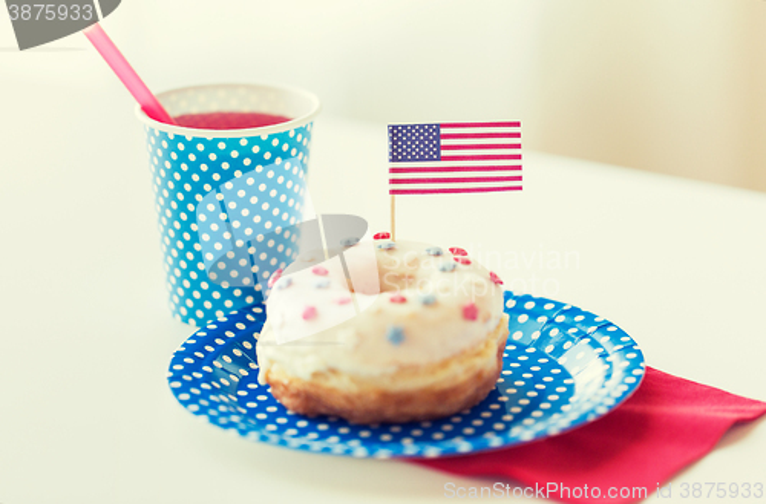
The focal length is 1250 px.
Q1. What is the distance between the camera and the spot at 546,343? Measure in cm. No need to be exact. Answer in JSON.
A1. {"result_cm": 50}

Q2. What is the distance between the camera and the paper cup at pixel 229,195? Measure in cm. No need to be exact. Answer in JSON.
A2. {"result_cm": 51}

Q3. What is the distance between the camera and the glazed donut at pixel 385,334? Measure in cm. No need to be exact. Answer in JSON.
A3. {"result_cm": 44}

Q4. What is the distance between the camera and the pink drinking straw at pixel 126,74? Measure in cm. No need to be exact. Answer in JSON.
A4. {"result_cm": 52}

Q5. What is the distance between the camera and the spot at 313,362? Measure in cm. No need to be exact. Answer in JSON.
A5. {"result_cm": 44}

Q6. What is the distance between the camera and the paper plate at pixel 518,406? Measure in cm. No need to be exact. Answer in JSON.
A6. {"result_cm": 46}

